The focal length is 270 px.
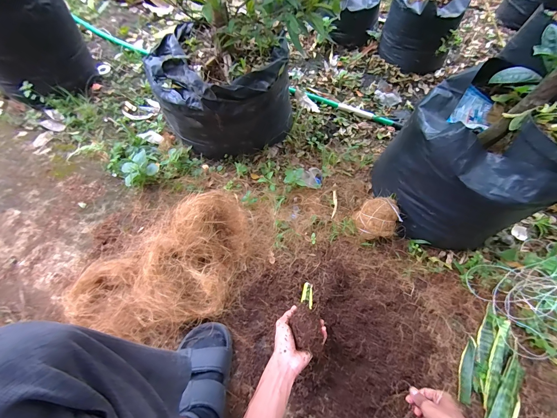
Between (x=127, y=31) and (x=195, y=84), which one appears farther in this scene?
(x=127, y=31)

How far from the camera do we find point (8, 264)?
0.660m

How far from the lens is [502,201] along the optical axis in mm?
510

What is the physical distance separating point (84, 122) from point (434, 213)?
1.089 metres

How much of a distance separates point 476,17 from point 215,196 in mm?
1700

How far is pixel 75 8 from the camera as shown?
125.0 cm

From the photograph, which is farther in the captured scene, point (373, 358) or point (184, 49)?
point (184, 49)

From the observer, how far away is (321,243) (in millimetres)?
699

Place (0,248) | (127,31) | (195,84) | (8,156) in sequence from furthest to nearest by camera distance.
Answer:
1. (127,31)
2. (8,156)
3. (0,248)
4. (195,84)

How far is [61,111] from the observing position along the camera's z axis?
910 mm

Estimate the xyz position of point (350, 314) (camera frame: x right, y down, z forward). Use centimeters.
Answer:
(15.3, 22.5, 57.9)

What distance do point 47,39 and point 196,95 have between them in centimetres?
61.7

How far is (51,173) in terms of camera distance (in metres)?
0.791

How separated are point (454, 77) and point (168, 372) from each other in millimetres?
792

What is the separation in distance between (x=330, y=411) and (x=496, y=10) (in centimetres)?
199.4

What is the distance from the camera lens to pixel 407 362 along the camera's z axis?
21.09 inches

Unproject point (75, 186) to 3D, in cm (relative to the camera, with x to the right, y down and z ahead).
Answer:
(-57.6, -6.4, 77.0)

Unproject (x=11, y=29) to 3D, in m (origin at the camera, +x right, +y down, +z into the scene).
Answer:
(-0.747, -0.502, 0.761)

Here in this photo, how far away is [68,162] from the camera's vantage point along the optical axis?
81.0 centimetres

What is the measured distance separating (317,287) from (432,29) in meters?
1.022

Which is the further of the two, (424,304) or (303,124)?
(303,124)

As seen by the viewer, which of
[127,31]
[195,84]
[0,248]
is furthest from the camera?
[127,31]

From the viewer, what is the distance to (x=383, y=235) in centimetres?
66.9
